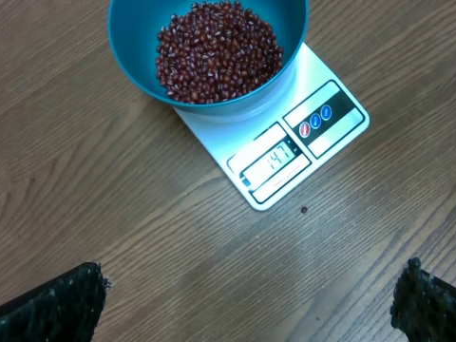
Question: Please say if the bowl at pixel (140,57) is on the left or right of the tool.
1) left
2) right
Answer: 1

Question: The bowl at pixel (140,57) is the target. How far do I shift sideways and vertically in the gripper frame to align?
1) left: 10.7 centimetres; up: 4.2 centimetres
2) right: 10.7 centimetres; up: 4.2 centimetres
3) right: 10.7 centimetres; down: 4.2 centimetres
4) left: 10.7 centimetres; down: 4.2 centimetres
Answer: 1

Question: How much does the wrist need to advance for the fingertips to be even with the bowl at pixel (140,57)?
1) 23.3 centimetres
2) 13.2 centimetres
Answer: 1

